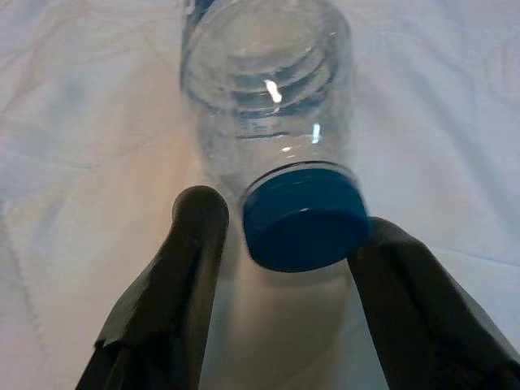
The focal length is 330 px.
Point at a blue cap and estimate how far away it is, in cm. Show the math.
Location: (305, 218)
Opposite edges: (245, 235), (362, 203)
Span in pixels = √((362 − 245)² + (235 − 203)²) = 121 px
True span ≈ 2.9 cm
Distance = focal length × true span / span in pixels = 330 × 2.9 / 121 = 7.9 cm
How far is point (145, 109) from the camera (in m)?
0.154
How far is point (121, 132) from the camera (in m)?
0.148
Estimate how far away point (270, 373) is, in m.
0.096
